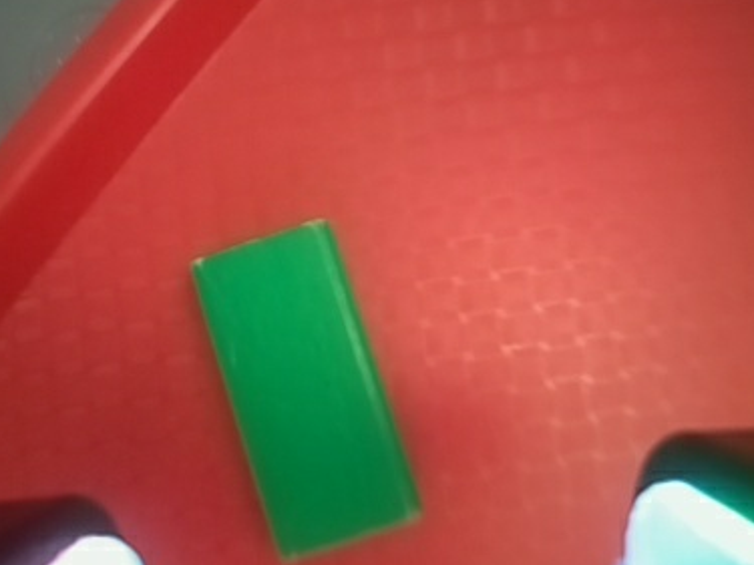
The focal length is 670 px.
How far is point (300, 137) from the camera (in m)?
0.145
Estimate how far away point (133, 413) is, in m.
0.139
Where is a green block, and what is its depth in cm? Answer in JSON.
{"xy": [306, 391], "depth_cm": 13.0}
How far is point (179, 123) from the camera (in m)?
0.145
